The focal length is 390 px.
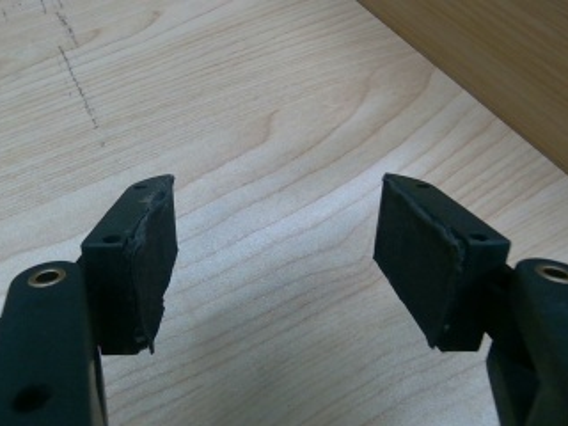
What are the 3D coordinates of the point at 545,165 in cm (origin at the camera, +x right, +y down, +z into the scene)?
(10.5, -1.9, 16.3)

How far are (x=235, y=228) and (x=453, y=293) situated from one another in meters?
0.079

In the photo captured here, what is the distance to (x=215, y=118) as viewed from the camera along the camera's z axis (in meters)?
0.165

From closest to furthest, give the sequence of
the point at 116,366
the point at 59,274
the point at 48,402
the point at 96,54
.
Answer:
the point at 48,402, the point at 59,274, the point at 116,366, the point at 96,54

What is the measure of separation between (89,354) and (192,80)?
0.488 ft

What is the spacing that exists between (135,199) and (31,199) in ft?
0.256

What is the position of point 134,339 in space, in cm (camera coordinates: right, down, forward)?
(-3.1, 2.6, 7.7)

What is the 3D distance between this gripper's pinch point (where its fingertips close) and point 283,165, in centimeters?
4.9

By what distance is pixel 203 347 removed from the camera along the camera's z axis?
0.117 metres

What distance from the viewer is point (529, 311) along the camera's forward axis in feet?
0.215

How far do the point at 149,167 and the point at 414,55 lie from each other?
5.44 inches

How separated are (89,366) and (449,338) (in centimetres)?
6.9

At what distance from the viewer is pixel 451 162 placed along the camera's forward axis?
0.527 ft

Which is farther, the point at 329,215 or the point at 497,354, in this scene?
the point at 329,215

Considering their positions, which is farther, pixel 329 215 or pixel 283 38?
pixel 283 38

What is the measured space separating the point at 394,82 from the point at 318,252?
9.7cm

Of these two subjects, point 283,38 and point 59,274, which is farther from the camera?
point 283,38

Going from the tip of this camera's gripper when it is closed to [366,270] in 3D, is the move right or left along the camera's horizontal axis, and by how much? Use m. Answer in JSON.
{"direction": "right", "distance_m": 0.032}

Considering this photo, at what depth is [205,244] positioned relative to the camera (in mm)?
134

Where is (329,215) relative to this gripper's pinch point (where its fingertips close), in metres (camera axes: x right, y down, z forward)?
(0.021, 0.006, 0.036)

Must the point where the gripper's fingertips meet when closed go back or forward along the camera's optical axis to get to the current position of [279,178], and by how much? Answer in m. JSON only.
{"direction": "forward", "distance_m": 0.043}

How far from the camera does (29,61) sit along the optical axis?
0.579 ft

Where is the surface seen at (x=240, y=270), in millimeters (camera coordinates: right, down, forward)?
(-15, 20, 130)

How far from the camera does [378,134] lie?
166mm

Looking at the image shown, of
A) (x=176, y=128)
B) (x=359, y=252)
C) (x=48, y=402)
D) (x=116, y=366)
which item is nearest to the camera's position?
(x=48, y=402)

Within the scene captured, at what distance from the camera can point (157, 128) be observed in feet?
0.524

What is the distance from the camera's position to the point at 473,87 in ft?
0.585
